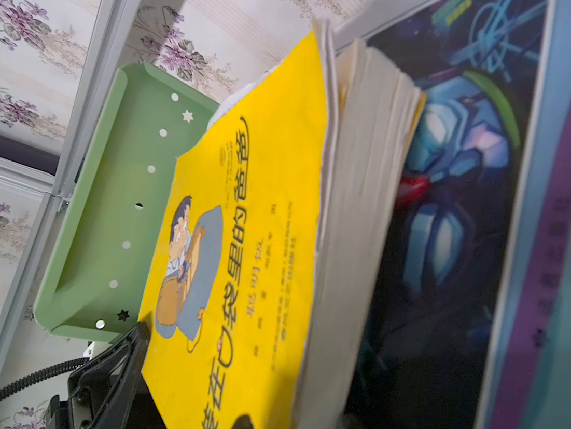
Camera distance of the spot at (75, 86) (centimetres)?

58.0 centimetres

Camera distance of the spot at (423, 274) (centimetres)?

9.2 centimetres

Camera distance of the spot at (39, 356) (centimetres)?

67.6 centimetres

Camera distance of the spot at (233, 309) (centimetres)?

12.9 centimetres

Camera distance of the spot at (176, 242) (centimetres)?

23.0 centimetres

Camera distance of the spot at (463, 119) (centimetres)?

9.6 centimetres

